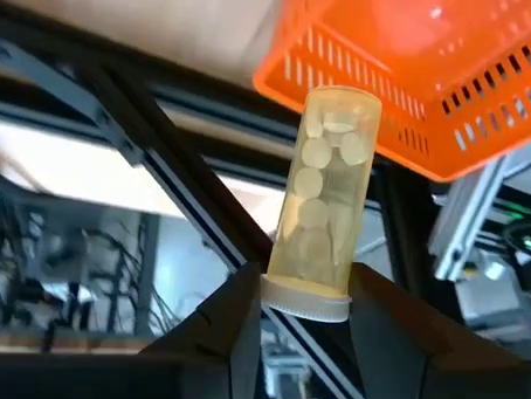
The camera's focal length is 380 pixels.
As the image shows it, is the orange basket near column 484, row 70 left or right of the vial?
Answer: right
Is the vial closer to the camera or farther from it than the orange basket near column 484, row 70?
Answer: closer
Relative to where the vial is in the frame, is the orange basket near column 484, row 70 up or down?
Answer: up
If the fingers spread to 2 inches, is the vial too wide for them?
Answer: no
